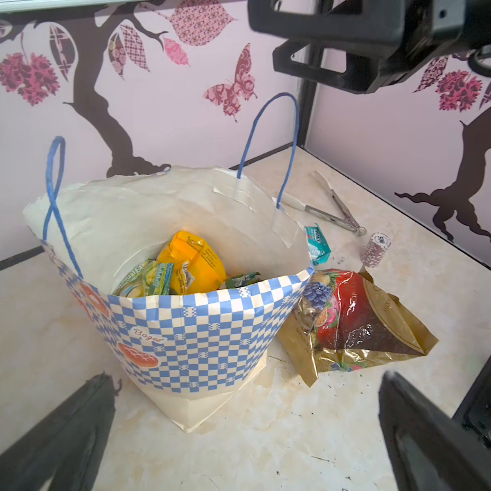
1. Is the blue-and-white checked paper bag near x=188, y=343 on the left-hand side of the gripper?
Yep.
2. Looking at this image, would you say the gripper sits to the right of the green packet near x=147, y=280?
Yep.
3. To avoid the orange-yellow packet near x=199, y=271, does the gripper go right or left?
Right.
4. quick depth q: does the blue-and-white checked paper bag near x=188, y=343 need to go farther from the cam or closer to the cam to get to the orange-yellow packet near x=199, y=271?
Farther.
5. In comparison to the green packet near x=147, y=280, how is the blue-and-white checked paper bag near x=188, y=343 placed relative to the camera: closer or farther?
Closer.
